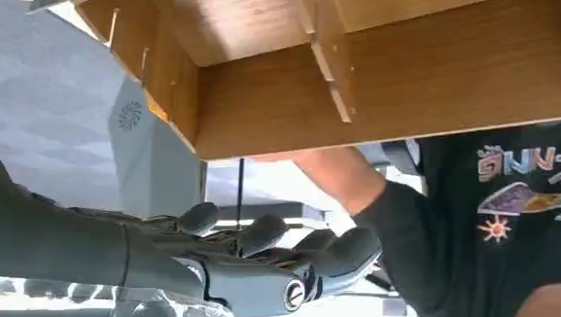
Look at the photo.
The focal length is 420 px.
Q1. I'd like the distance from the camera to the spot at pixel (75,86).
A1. 2148 millimeters

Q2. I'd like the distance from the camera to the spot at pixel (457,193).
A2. 814 millimeters

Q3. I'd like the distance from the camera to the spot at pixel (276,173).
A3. 3887 millimeters

